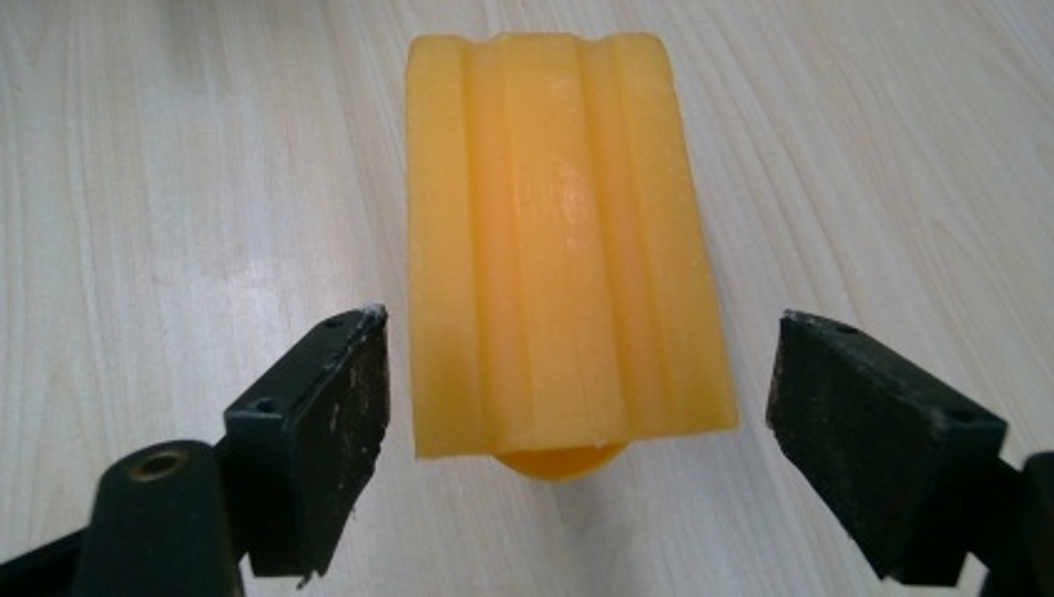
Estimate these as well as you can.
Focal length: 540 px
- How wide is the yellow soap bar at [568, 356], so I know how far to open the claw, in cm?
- 6.9cm.
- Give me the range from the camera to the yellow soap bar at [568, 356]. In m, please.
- 0.120m.
